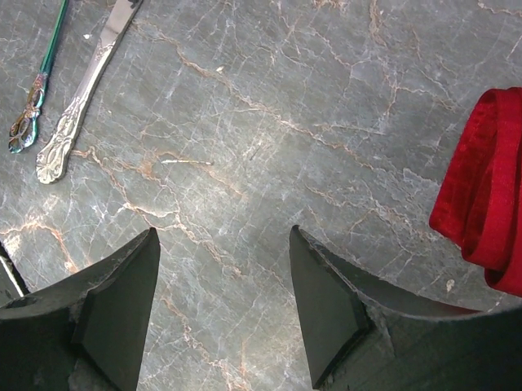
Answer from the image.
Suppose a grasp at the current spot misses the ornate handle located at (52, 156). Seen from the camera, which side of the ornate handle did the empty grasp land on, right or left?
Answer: right
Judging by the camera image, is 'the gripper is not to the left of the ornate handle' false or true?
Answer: true
